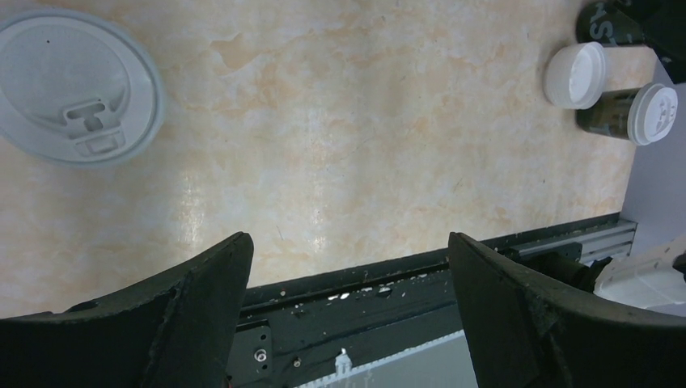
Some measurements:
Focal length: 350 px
the spot at (541, 71) depth estimate: 20.4 inches
the spot at (205, 284) depth estimate: 3.9 inches
the spot at (160, 187) depth estimate: 12.6 inches
the spot at (528, 103) depth estimate: 20.5 inches
the spot at (164, 100) depth estimate: 12.0 inches
